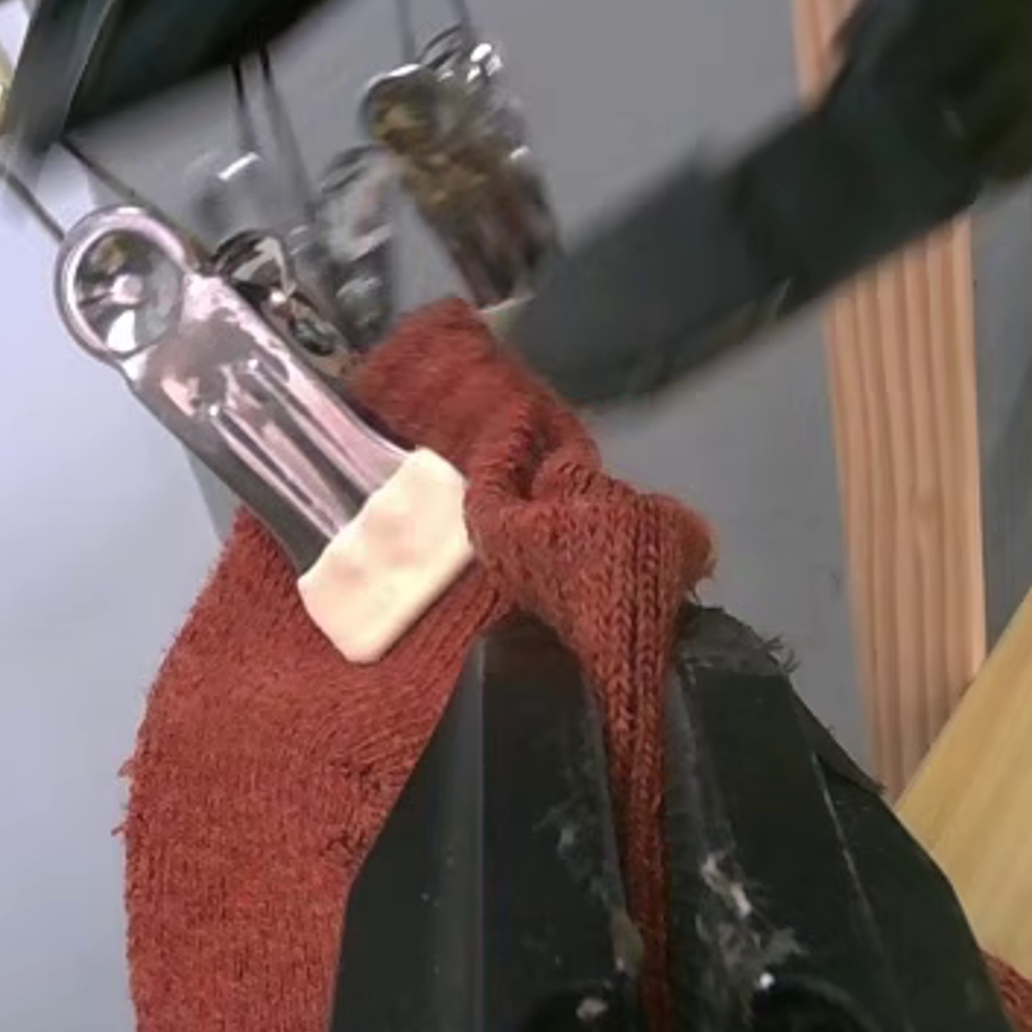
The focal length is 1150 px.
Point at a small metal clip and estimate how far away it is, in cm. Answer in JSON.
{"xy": [232, 401], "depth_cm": 12.4}
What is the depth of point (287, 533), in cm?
12.3
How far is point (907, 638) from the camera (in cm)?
41.3
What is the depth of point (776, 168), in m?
0.116
